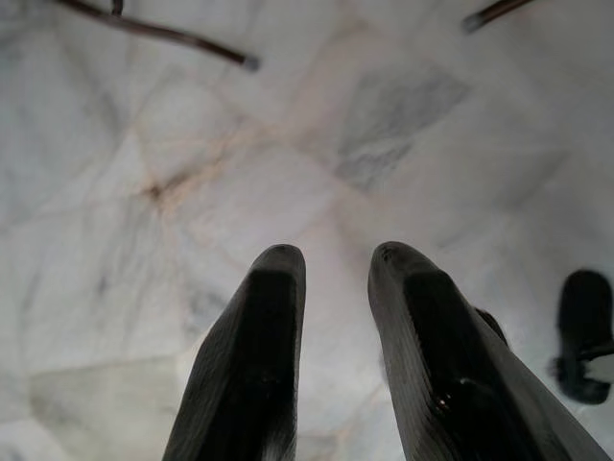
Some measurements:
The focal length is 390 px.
1. Which is closest to the camera between the surface at x=323, y=417 and the surface at x=21, y=420?
The surface at x=323, y=417
2. depth of the surface at x=164, y=179
About 75.9cm
3. What's the camera's distance to the surface at x=367, y=96?
About 67.4cm
4. When you look at this picture and think about how far things are from the camera, which would you say is nearer, the surface at x=347, y=109 or the surface at x=128, y=155?
The surface at x=347, y=109
5. how far apart the surface at x=29, y=426 and the surface at x=367, y=96
About 94.3cm
6. distance from the surface at x=128, y=155 to the surface at x=347, y=109?
About 44.9cm
7. Taking 200cm as the threshold, is the surface at x=29, y=426 beyond it from the camera? True or false?
False
